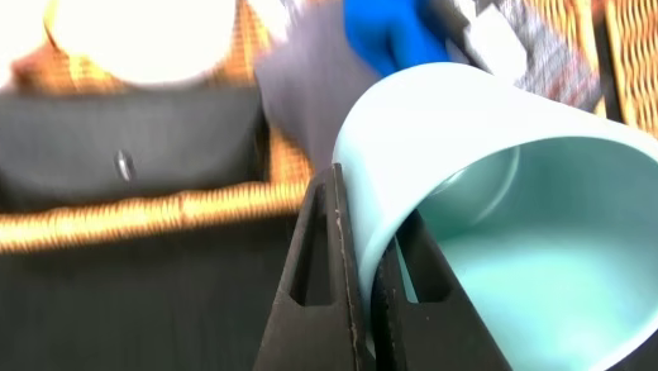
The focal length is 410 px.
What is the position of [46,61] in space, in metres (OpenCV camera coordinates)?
(-0.175, -0.077, 0.247)

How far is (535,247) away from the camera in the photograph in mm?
139

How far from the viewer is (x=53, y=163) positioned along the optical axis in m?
0.22

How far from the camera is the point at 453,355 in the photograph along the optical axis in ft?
0.22

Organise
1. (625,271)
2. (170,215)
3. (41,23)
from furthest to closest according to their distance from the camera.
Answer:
(41,23) > (170,215) > (625,271)

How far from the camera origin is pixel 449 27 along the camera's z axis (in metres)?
0.23

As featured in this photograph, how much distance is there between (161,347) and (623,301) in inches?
9.77

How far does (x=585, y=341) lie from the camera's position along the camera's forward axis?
4.52 inches

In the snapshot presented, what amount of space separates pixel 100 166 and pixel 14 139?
0.04 meters

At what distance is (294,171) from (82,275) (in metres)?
0.15

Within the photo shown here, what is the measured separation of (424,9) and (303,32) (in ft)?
0.22

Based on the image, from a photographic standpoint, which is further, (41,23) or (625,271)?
(41,23)

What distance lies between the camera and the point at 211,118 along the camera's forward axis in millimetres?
238

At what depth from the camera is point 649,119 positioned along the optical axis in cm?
33.2

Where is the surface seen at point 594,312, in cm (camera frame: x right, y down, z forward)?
(7.6, 3.6, 11.7)

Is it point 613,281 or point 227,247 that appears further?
point 227,247

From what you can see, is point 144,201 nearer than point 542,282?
No

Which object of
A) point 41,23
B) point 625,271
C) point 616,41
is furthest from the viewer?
point 616,41

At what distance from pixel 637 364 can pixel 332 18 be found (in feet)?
1.17

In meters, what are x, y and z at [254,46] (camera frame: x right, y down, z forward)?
(-0.051, -0.096, 0.283)

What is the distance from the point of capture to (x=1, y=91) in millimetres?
225

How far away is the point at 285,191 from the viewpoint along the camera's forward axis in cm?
22.2

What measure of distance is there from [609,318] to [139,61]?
256 millimetres
